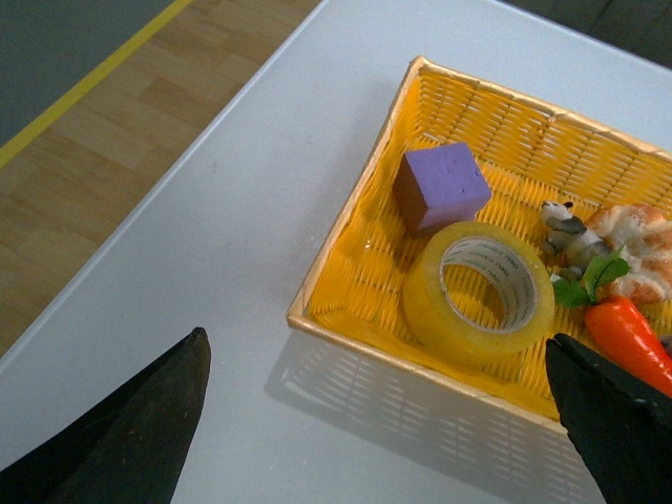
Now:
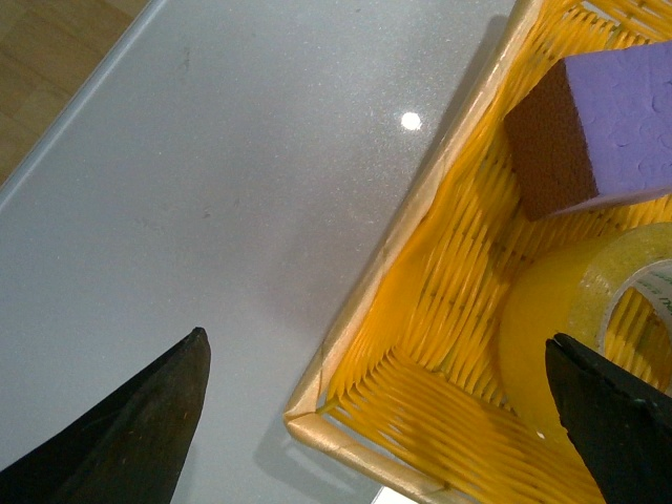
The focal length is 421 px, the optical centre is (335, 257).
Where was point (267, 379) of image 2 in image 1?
[270, 339]
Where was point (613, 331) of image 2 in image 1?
[468, 294]
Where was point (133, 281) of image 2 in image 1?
[186, 290]
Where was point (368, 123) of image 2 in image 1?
[318, 197]
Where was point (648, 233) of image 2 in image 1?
[457, 226]
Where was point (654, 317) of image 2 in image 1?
[490, 284]
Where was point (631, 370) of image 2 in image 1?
[482, 314]
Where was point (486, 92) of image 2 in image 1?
[370, 168]
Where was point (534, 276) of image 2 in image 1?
[415, 261]
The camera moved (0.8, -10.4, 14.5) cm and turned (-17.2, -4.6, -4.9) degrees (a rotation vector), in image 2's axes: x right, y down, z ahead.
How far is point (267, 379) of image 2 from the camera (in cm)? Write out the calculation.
Match in image 1: (270, 339)
Lens distortion: small
Corrected for the turn = (270, 339) rotated by (17.2, 4.6, 4.9) degrees = (304, 207)
Shift in y = 207 - 379 = -172 px
Pixels from centre = 207 - 257 = -50 px
Depth = (focal length × move down - pixels from centre × move ahead) / shift = (421 × (-10.4) - (-50) × 14.5) / (-172) = (-4378.4 - (-725)) / (-172) = -3653.4 / (-172) = 21.2 cm
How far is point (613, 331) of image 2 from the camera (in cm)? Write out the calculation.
Match in image 1: (468, 294)
Lens distortion: small
Corrected for the turn = (468, 294) rotated by (17.2, 4.6, 4.9) degrees = (510, 179)
Shift in y = 179 - 331 = -152 px
Pixels from centre = 179 - 257 = -78 px
Depth = (focal length × move down - pixels from centre × move ahead) / shift = (421 × (-10.4) - (-78) × 14.5) / (-152) = (-4378.4 - (-1131)) / (-152) = -3247.4 / (-152) = 21.4 cm
